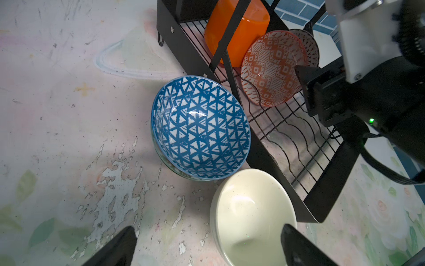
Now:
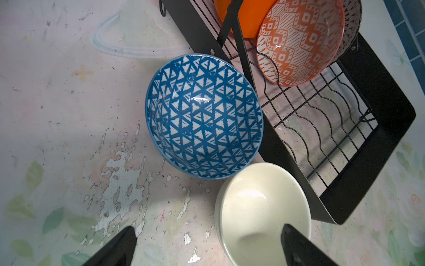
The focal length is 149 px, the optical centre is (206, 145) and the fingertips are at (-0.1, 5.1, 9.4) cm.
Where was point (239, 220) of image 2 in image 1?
[232, 227]
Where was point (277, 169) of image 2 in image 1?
[264, 174]
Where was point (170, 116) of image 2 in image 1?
[169, 127]
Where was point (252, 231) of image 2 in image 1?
[244, 238]
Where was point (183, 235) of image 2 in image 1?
[178, 245]
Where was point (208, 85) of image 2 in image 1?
[202, 102]
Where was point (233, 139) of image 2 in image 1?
[225, 149]
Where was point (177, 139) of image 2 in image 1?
[175, 148]
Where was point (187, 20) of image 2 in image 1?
[183, 50]
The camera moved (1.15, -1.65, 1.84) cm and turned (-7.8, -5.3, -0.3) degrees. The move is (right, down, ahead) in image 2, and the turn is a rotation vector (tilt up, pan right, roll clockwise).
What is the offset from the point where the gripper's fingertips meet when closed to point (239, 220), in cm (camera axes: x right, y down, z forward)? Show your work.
In image 1: (232, 227)
Lens distortion: small, but non-square pixels can throw off triangulation
Estimated depth ≈ 20.4 cm
Right of the camera ≈ 4.5 cm
Down from the camera ≈ 9.6 cm
From the fingertips = (right, down, depth) - fingertips = (4.5, 9.6, 20.4) - (-0.1, 5.1, 9.4) = (4.6, 4.5, 11.0) cm
Between the fingers? no
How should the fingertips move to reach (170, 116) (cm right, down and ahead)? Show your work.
In image 1: (169, 127)
Lens distortion: small
Without the rotation = (169, 127) rotated by (7.8, 5.3, 0.3) degrees = (183, 106)
Shift in x = 183 - 170 = 13 px
Pixels from centre = 183 - 206 = -23 px
Depth = (focal length · move right - pixels from centre · move ahead) / shift = (149 · 1.15 - (-23) · 1.84) / 13 = (171.35 - (-42.32)) / 13 = 213.67 / 13 = 16.4 cm
Right of the camera ≈ -4.0 cm
Down from the camera ≈ -3.0 cm
From the fingertips = (right, down, depth) - fingertips = (-4.0, -3.0, 16.4) - (-0.1, 5.1, 9.4) = (-3.9, -8.1, 7.0) cm
Between the fingers? no
